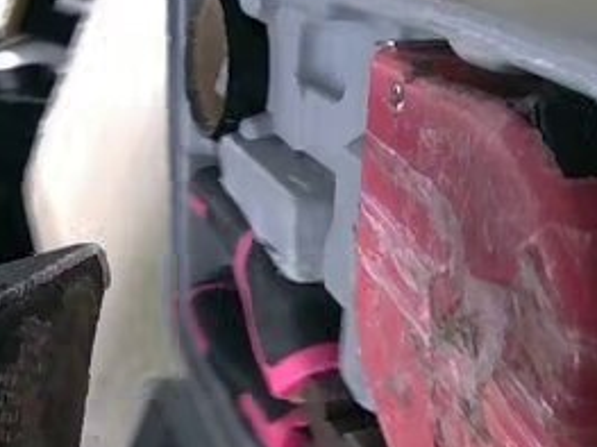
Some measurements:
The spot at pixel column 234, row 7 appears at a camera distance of 18.0 cm.
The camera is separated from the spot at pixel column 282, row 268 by 16.3 cm.
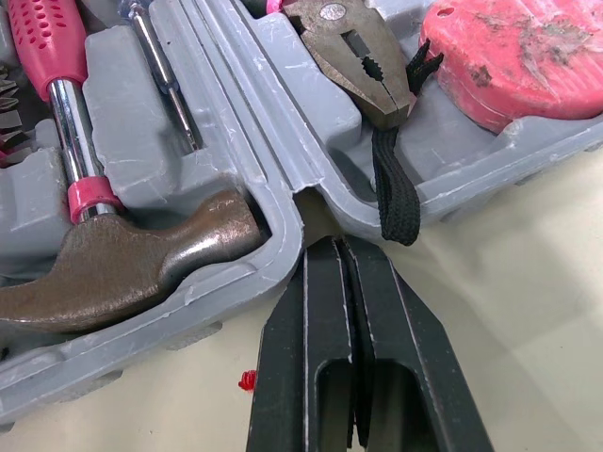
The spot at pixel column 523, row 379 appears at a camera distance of 8.9 cm.
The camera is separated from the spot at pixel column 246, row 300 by 7.7 cm.
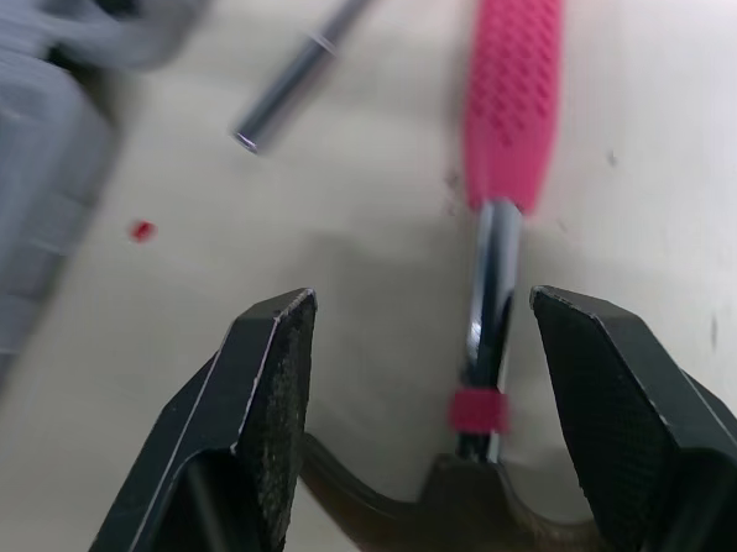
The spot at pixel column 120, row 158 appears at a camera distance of 12.9 cm.
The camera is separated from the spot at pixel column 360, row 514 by 9.5 cm.
